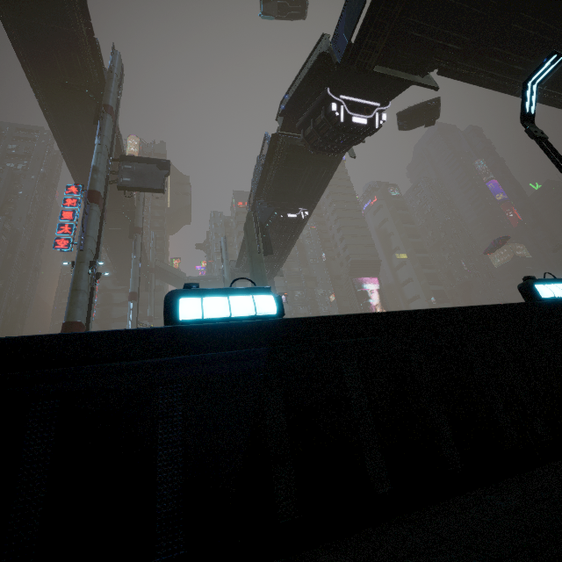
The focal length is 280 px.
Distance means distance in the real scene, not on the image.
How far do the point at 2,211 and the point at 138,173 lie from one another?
6010 centimetres

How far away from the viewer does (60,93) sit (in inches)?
961

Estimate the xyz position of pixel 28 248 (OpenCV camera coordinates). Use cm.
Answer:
(-5587, -709, 6219)

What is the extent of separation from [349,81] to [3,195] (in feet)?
255

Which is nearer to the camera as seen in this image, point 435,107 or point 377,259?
point 435,107

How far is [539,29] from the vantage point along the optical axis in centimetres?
1220

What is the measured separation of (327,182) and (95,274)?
1757cm

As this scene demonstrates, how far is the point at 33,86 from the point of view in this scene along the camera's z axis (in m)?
24.3

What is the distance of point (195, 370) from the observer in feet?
8.57

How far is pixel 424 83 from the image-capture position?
13.1 m

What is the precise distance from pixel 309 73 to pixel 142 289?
5465 centimetres

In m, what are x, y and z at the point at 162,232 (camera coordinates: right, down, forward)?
(-26.89, -11.01, 63.50)

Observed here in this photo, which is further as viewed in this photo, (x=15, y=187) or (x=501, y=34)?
(x=15, y=187)

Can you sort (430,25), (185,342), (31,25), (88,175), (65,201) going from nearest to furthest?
(185,342) → (430,25) → (65,201) → (31,25) → (88,175)

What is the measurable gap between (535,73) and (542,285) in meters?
4.91

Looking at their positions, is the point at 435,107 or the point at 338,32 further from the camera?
the point at 435,107

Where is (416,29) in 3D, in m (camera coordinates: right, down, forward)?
(5.52, -10.23, 11.43)

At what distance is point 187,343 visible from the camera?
2.85 metres

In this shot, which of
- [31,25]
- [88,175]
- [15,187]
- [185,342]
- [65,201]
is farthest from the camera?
[15,187]

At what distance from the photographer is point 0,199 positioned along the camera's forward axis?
58.6 metres

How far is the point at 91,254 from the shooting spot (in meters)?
16.8

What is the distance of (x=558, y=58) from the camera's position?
5.97 m

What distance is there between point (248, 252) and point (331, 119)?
34.4 ft
